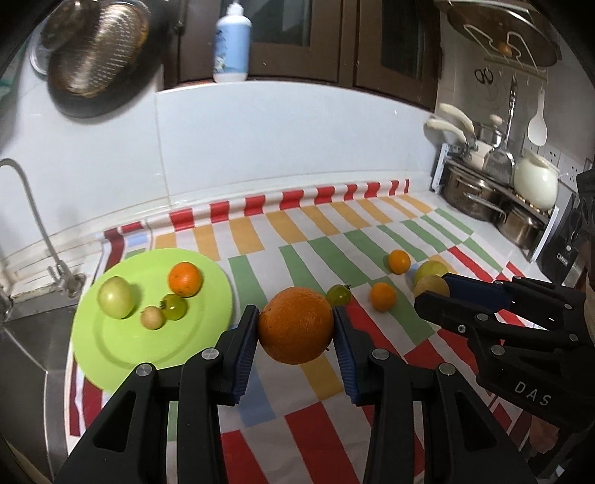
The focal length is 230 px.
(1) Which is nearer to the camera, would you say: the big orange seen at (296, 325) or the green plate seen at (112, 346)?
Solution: The big orange.
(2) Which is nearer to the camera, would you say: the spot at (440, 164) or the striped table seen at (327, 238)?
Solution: The striped table seen at (327, 238).
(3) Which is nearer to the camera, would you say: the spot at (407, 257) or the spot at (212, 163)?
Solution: The spot at (407, 257).
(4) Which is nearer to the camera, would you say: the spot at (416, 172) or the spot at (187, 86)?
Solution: The spot at (187, 86).
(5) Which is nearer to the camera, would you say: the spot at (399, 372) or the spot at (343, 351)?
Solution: The spot at (399, 372).
